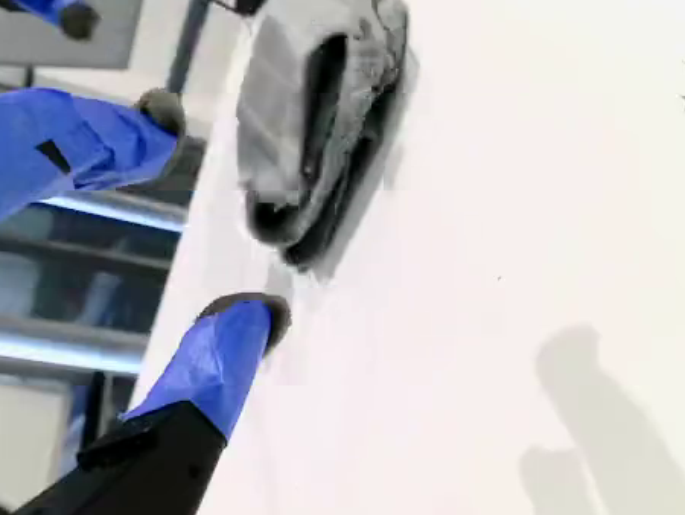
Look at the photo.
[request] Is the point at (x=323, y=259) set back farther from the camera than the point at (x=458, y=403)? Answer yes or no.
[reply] Yes
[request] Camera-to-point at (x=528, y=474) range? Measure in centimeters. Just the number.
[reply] 17.0
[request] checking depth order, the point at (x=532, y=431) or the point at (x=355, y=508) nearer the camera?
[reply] point at (x=532, y=431)
